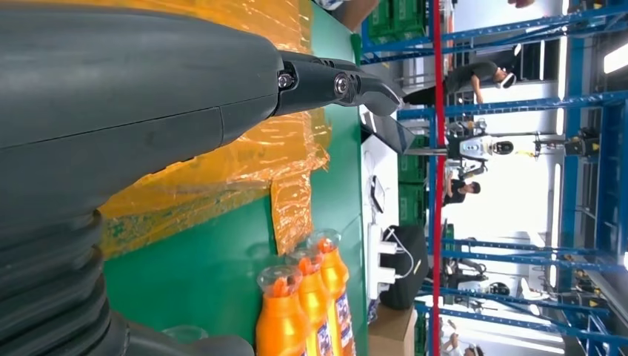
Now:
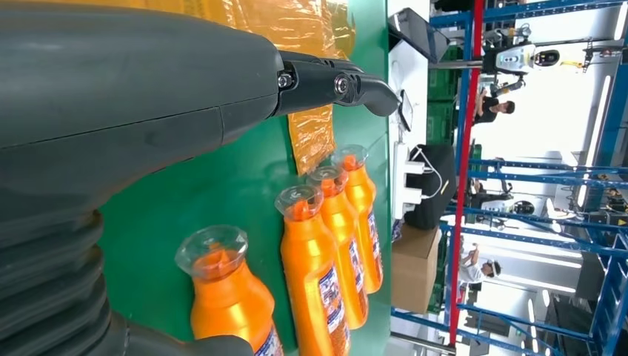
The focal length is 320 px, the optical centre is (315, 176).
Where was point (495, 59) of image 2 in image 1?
[459, 147]
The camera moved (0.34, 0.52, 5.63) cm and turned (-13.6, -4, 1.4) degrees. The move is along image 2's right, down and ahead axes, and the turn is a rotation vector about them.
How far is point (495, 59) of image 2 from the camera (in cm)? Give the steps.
Match in image 1: (459, 147)
Lens distortion: small
Corrected for the turn = (459, 147) rotated by (13.6, 4, -1.4) degrees = (494, 60)
Parallax in x = 494 − 495 = -1 px, too small to triangulate
Depth ≈ 455.2 cm
